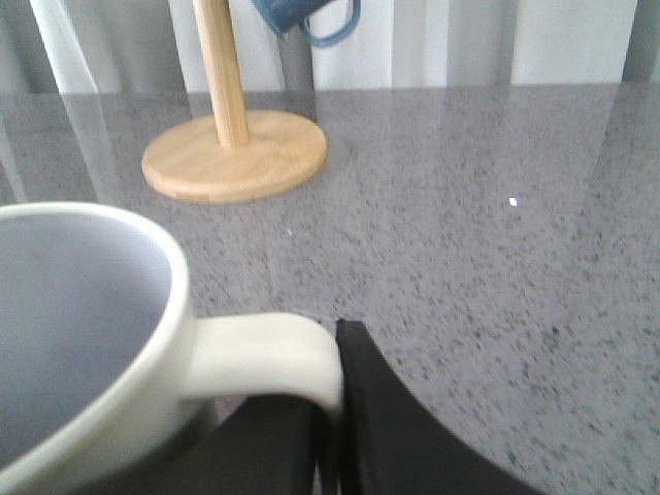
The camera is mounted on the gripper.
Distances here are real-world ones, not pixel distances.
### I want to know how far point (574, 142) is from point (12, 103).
Just about 0.502 m.

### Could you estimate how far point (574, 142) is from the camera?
That's 0.351 m.

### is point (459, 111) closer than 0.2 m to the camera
No.

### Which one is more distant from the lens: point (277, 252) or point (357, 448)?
I'd go with point (277, 252).

